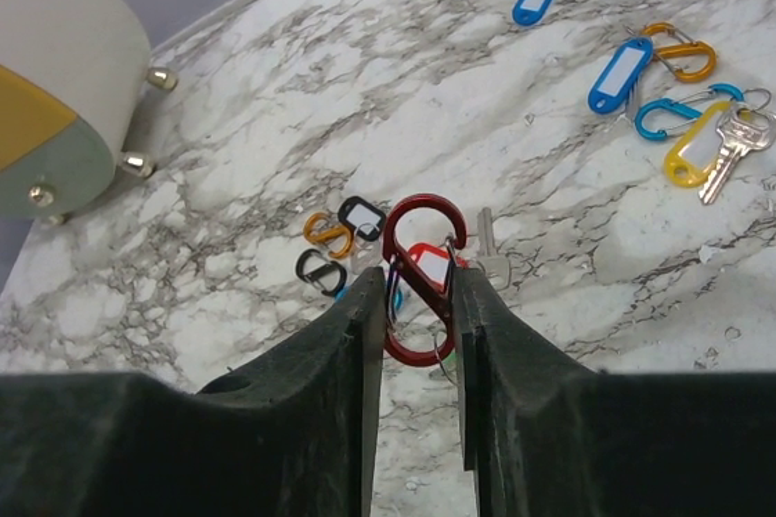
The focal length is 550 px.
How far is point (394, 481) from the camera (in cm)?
27.2
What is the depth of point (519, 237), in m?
0.299
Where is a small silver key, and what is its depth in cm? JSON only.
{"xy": [495, 264], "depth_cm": 29.7}
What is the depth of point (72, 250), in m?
0.572
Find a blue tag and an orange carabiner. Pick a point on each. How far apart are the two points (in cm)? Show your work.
Blue tag: at (613, 87), depth ≈ 30.4 cm
Orange carabiner: at (689, 49), depth ≈ 29.0 cm
Gap across the image ≈ 4.1 cm
Depth gap = 30.4 − 29.0 = 1.4 cm
Straight-line distance = √(gap across the image² + depth gap²) = √(4.1² + 1.4²) = 4.3 cm
